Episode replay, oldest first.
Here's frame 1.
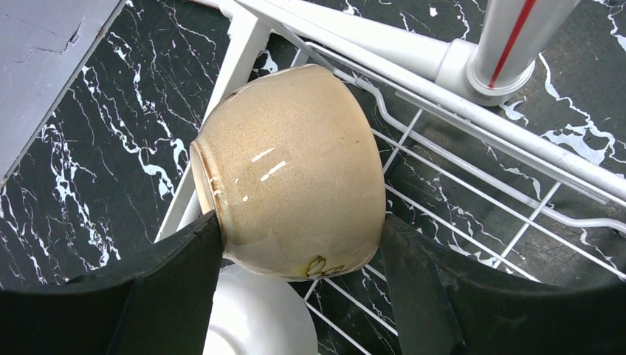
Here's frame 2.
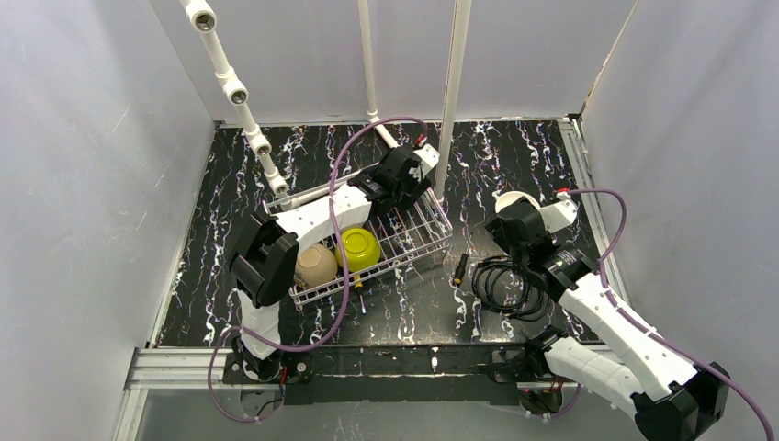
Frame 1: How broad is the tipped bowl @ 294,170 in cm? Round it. The estimated width of the tipped bowl @ 294,170 is 8 cm.
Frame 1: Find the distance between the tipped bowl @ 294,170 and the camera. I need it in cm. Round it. From the lens, the tipped bowl @ 294,170 is about 12 cm away.
